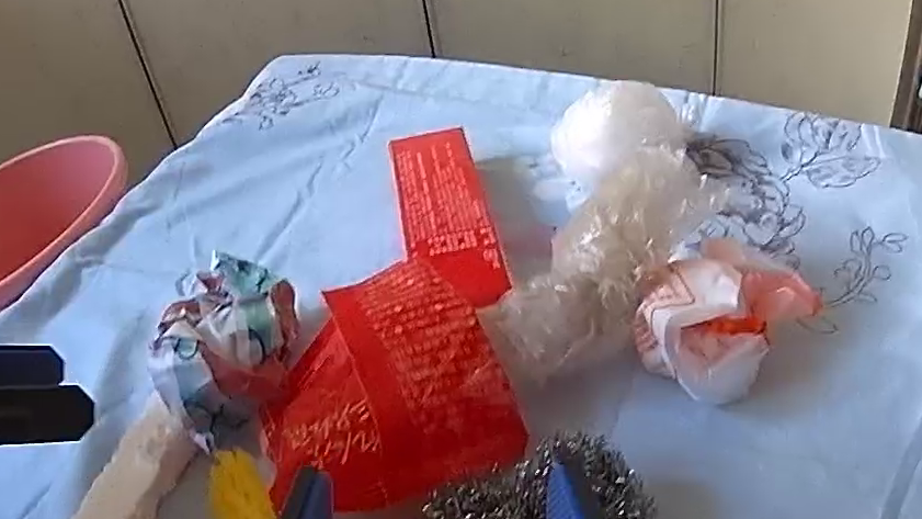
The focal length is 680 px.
Query: In a copy of this image mirrored left-to-right, is the white tissue ball at x=614, y=120 to the left or right of the colourful wrapper at x=218, y=352?
(A) right
(B) left
Result: (B)
Query: With x increasing rightward in the image, would sorting the list [the colourful wrapper at x=218, y=352, the white tissue ball at x=614, y=120] by descending x leave it unchanged?
(A) yes
(B) no
Result: (B)
Query: Does a band rising from the image's bottom edge touch the colourful wrapper at x=218, y=352 before it touches the white tissue ball at x=614, y=120?
(A) no
(B) yes
Result: (B)
